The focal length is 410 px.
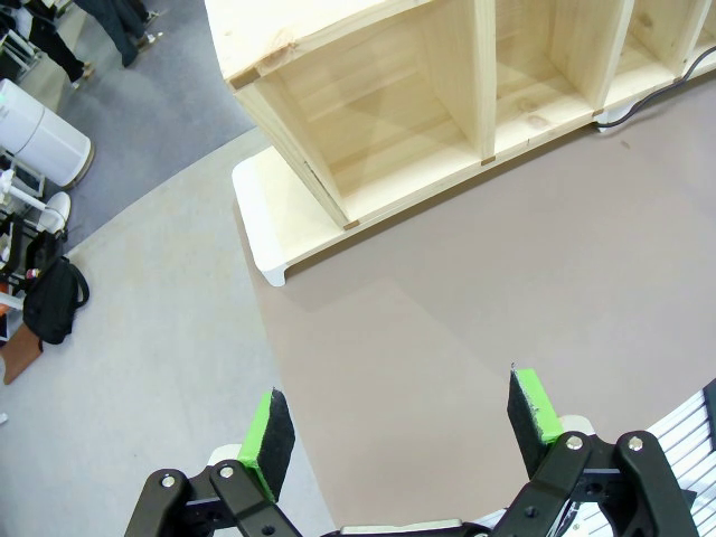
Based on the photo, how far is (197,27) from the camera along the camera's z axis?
7.197ft

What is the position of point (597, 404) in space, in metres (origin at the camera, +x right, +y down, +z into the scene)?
(0.294, 0.159, 0.420)

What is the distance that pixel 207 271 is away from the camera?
161.6cm

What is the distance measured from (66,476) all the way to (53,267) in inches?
43.92

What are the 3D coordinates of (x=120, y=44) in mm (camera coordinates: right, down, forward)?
(-1628, -1579, 2120)

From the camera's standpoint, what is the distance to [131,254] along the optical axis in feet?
5.801

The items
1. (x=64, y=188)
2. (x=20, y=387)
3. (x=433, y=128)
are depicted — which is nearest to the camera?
(x=433, y=128)

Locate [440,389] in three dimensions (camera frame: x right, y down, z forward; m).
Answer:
(0.101, 0.142, 0.479)

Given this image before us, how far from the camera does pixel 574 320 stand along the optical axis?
0.457 meters

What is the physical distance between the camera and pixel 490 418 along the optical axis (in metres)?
0.453

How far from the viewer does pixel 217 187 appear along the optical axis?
172.7 cm

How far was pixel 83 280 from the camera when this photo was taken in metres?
1.745

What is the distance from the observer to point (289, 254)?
521mm

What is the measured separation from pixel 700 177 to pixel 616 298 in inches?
10.35

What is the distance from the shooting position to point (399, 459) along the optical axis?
46.7 centimetres

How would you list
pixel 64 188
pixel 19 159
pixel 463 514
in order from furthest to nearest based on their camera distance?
1. pixel 64 188
2. pixel 19 159
3. pixel 463 514

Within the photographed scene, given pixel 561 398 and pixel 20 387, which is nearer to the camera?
pixel 561 398

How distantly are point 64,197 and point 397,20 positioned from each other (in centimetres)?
237.4

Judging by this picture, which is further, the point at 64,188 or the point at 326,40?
the point at 64,188

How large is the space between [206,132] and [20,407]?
2.037 meters

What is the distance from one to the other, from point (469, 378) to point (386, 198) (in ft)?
0.799

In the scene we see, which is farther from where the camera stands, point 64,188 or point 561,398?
point 64,188

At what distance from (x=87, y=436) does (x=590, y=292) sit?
2128 millimetres
